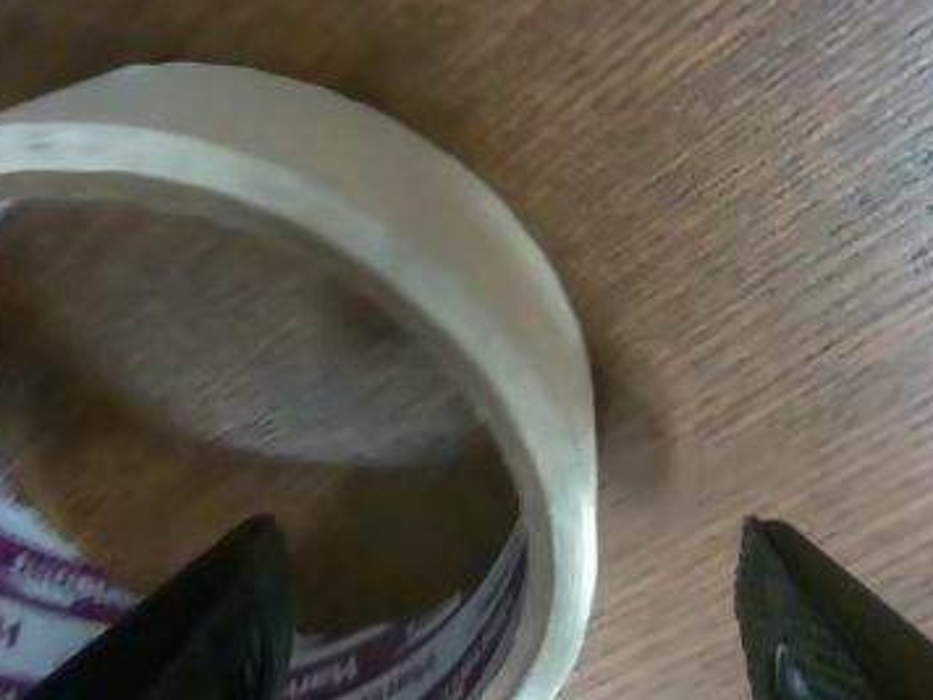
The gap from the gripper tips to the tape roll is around 0.05 m.
